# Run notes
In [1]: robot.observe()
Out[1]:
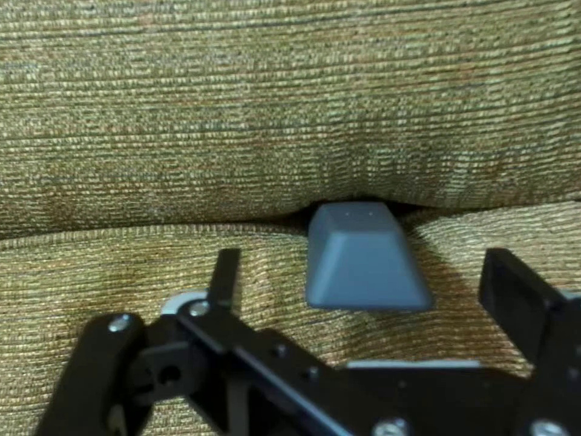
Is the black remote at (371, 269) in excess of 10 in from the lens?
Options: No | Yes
No
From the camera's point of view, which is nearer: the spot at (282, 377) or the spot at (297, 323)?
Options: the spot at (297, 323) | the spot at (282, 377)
the spot at (282, 377)
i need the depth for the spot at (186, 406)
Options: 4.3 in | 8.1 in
8.1 in
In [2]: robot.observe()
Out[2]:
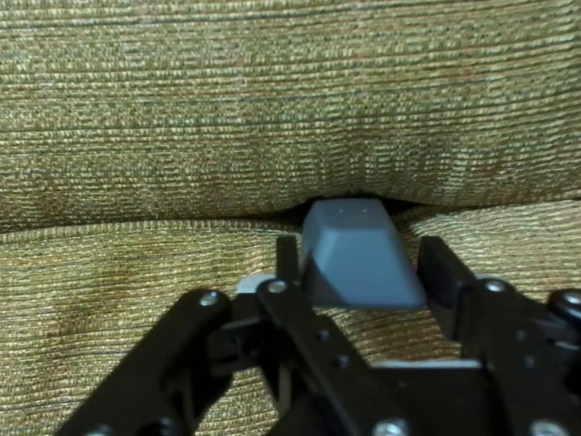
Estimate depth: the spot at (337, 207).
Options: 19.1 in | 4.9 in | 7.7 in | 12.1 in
7.7 in
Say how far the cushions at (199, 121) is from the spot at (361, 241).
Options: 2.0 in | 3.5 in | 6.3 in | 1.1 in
3.5 in
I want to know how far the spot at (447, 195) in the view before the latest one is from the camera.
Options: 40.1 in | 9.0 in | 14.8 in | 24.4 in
9.0 in
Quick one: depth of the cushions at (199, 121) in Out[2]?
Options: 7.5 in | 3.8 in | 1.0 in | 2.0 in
7.5 in
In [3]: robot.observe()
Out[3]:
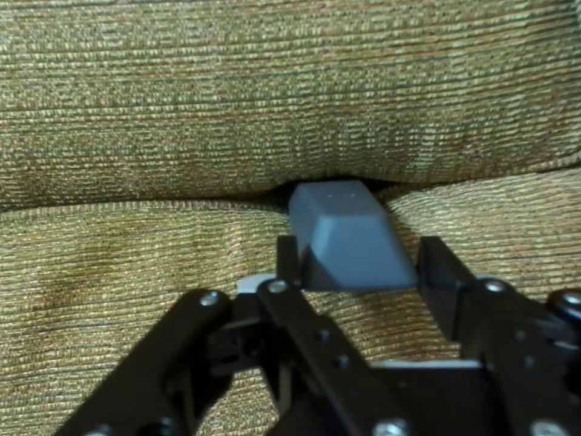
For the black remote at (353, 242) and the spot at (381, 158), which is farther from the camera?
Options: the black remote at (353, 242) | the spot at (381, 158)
the spot at (381, 158)
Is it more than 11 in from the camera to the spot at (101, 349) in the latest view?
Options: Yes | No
No
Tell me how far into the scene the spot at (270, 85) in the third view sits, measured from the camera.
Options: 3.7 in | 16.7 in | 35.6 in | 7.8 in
7.8 in
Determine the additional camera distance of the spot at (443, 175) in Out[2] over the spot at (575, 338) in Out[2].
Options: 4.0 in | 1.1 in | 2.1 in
4.0 in
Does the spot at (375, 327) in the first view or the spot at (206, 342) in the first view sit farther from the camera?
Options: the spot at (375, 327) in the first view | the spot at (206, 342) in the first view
the spot at (375, 327) in the first view
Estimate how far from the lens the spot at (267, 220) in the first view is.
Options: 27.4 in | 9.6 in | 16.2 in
9.6 in
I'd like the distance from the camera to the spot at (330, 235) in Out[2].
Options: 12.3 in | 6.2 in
6.2 in
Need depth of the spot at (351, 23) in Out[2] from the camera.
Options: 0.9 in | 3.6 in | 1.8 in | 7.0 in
7.0 in
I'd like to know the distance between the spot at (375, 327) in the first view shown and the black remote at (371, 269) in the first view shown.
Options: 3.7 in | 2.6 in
2.6 in
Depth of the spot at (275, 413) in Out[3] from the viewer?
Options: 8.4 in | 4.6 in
8.4 in
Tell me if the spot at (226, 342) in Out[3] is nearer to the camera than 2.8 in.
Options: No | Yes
No
